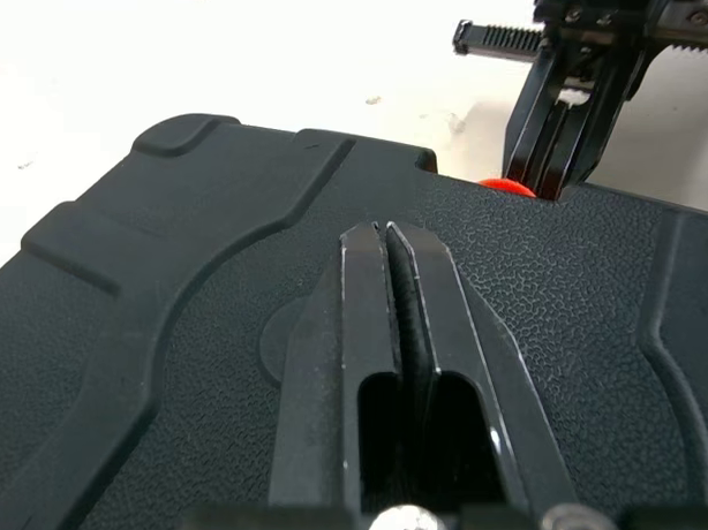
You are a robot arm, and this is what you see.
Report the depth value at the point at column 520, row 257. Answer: 110 mm.
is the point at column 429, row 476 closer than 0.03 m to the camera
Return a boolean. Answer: False
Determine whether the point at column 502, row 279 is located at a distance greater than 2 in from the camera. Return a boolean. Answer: True
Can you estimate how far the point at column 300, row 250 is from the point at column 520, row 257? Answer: 57 mm.
